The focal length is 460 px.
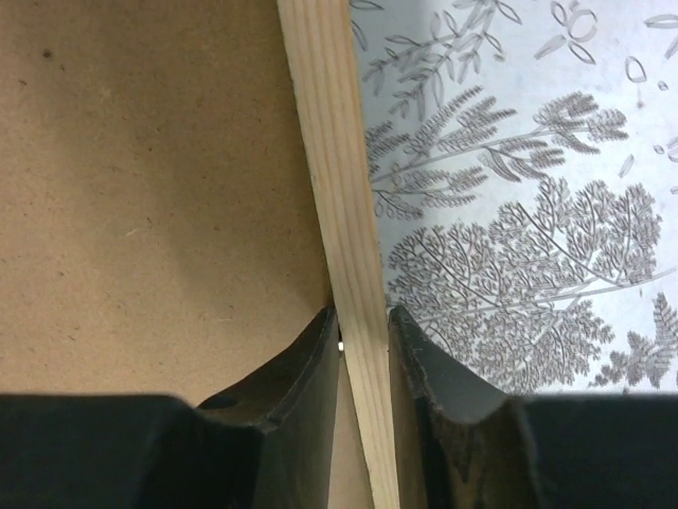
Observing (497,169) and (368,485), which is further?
(368,485)

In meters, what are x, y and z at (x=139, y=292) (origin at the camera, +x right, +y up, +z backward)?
(-0.059, -0.011, -0.138)

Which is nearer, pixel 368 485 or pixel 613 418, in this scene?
pixel 613 418

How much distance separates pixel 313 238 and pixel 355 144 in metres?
0.03

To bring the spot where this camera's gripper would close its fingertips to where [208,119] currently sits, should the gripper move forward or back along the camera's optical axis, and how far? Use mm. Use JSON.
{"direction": "back", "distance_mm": 27}

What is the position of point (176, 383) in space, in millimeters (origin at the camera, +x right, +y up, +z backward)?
(-55, -44, -159)

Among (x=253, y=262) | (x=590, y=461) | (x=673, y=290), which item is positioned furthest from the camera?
(x=673, y=290)

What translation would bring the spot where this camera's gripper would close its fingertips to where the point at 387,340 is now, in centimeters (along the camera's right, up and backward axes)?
(0.9, -1.0, -0.9)

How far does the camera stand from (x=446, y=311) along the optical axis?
0.574ft

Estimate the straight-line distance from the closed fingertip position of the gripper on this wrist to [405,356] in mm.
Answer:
44

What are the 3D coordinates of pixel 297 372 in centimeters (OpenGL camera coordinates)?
(-0.8, -2.3, -9.1)

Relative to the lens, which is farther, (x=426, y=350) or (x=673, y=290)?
(x=673, y=290)

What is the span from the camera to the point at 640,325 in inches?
7.51

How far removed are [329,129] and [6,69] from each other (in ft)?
0.25

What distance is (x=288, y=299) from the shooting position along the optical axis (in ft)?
0.49

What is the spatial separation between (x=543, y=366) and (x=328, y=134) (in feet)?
0.47

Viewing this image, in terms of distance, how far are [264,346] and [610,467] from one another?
137 mm

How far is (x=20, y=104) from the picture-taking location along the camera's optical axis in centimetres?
11.5

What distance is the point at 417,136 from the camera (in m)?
0.14

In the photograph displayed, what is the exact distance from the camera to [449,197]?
0.494ft

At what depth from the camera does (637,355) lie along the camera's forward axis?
0.20 metres

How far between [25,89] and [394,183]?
0.327 ft

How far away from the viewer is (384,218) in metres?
0.15

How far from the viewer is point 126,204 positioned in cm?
13.0

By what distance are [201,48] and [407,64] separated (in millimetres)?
55

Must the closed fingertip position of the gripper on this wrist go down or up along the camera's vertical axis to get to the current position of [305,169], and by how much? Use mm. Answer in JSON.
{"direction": "up", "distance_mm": 45}

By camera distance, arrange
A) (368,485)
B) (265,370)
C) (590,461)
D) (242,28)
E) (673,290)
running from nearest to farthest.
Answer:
(590,461) < (265,370) < (242,28) < (673,290) < (368,485)
